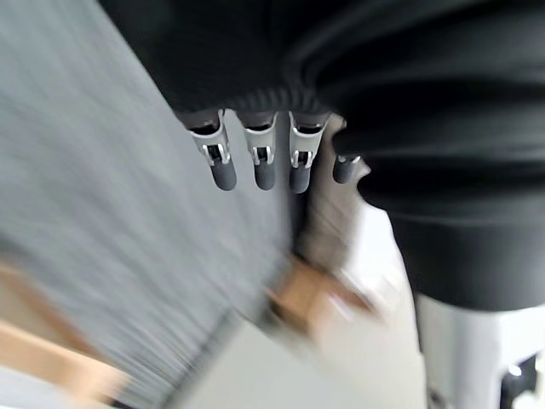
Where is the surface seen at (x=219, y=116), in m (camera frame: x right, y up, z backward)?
(-0.028, 0.045, -0.121)

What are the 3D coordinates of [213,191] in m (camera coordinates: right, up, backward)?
(-0.214, 0.068, -0.828)

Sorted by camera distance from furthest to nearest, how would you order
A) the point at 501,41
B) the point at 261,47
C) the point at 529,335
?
1. the point at 529,335
2. the point at 261,47
3. the point at 501,41

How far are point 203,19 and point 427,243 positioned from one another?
9.0cm

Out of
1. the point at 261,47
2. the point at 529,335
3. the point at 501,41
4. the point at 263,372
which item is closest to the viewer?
the point at 501,41

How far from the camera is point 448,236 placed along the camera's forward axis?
0.248 ft

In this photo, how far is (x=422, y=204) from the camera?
67 mm

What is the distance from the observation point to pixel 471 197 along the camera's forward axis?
61 millimetres

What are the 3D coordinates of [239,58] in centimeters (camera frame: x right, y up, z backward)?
(-1.1, 4.3, -7.2)

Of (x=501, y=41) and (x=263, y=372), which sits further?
(x=263, y=372)

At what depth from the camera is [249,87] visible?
8.0 centimetres

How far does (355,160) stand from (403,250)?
0.323 feet

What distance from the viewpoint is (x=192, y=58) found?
76 millimetres

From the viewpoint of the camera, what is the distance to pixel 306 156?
0.523ft

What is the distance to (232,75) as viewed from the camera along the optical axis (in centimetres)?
7.8

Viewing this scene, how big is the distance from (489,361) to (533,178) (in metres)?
0.089

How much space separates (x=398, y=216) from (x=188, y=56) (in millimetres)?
77

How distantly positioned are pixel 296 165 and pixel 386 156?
0.351ft

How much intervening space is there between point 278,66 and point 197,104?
0.035m

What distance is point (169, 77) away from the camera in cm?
8.5

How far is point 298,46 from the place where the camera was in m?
0.062

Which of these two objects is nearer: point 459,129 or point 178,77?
point 459,129

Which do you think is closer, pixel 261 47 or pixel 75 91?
pixel 261 47
